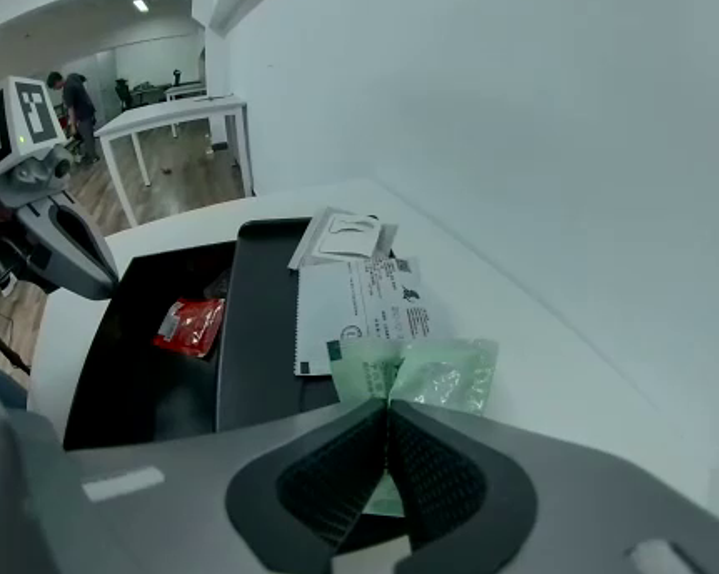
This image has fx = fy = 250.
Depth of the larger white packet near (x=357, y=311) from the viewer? The larger white packet near (x=357, y=311) sits about 0.167 meters away.
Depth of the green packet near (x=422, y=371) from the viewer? The green packet near (x=422, y=371) sits about 0.118 meters away.
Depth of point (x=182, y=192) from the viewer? Point (x=182, y=192) sits about 2.027 meters away.
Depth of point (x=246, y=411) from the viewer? Point (x=246, y=411) sits about 0.126 meters away.
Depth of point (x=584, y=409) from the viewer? Point (x=584, y=409) sits about 0.192 meters away.
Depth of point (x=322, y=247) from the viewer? Point (x=322, y=247) sits about 0.203 meters away.
